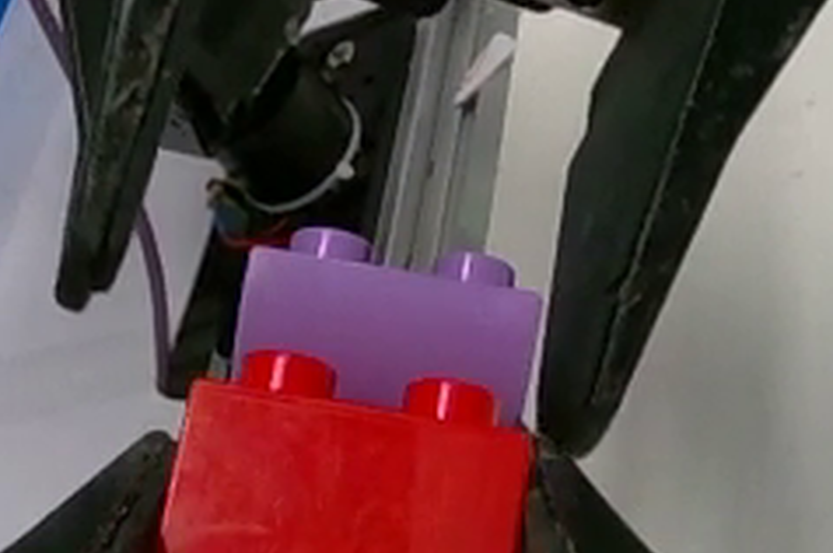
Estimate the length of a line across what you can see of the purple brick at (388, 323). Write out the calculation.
Physical size ≈ 3.1 cm
Opposite edges: (244, 302), (535, 345)
Size in pixels = sqrt((535 - 244)^2 + (345 - 302)^2) = 294 px
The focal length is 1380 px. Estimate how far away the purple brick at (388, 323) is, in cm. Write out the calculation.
Distance = focal length * physical size / size in pixels = 1380 * 3.1 / 294 = 14.6 cm
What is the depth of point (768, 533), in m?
0.438
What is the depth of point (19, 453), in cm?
66.7
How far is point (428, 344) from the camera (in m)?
0.145
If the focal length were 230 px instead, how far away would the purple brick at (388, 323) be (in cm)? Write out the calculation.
Distance = focal length * physical size / size in pixels = 230 * 3.1 / 294 = 2.4 cm
